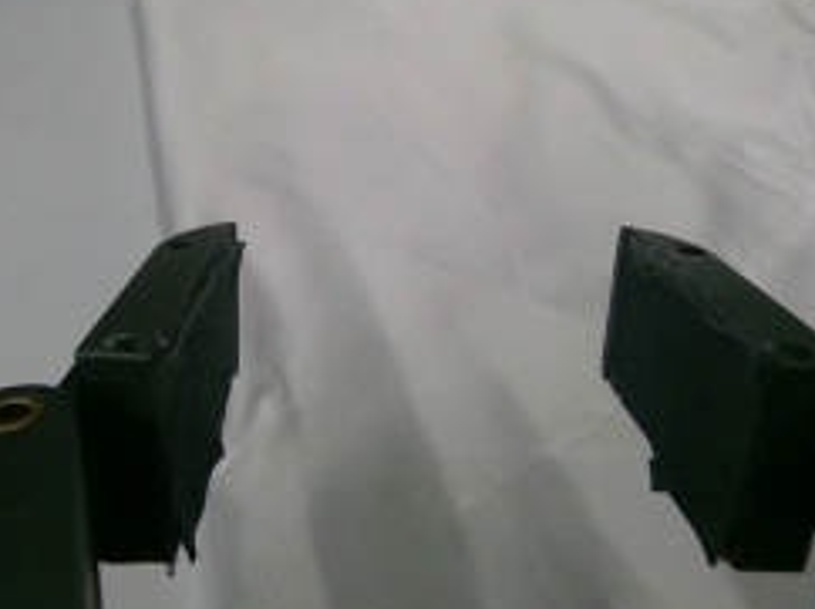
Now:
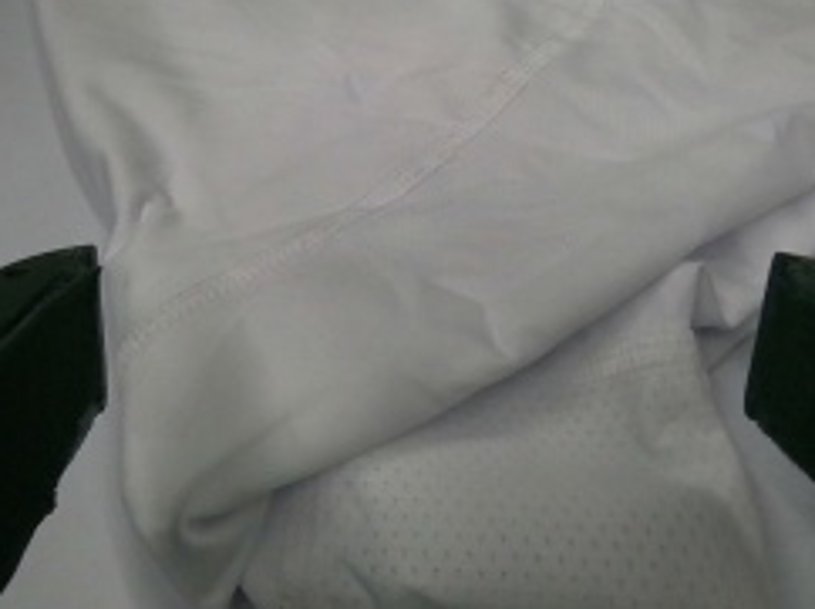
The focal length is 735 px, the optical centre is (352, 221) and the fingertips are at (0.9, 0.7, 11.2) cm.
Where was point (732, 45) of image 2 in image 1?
out of view
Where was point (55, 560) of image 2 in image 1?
out of view
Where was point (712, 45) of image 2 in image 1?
out of view
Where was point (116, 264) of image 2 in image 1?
[225, 486]
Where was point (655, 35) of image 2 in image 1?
out of view
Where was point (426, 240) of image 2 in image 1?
[599, 527]
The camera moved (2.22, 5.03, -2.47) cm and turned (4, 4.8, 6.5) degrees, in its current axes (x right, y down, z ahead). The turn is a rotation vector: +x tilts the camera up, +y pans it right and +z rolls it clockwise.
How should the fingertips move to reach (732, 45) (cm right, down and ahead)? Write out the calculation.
Same point in image 1: out of view, so can't triangulate
Depth by eye ≈ 16.0 cm
Right of the camera = (x − centre x) × depth / focal length = (732 − 352) × 16.0 / 735 = 8.3 cm
Down from the camera = (y − centre y) × depth / focal length = (45 − 221) × 16.0 / 735 = -3.8 cm
From the fingertips = (right, down, depth) − fingertips = (8.3, -3.8, 16.0) − (0.9, 0.7, 11.2) = (7.4, -4.5, 4.8) cm
If I closed now, would that point be between the fingertips? no
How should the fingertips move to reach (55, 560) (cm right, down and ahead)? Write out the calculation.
Same point in image 1: out of view, so can't triangulate
Depth by eye ≈ 12.6 cm
Right of the camera = (x − centre x) × depth / focal length = (55 − 352) × 12.6 / 735 = -5.1 cm
Down from the camera = (y − centre y) × depth / focal length = (560 − 221) × 12.6 / 735 = 5.8 cm
From the fingertips = (right, down, depth) − fingertips = (-5.1, 5.8, 12.6) − (0.9, 0.7, 11.2) = (-6.0, 5.1, 1.4) cm
If I closed now, would that point be between the fingertips? no
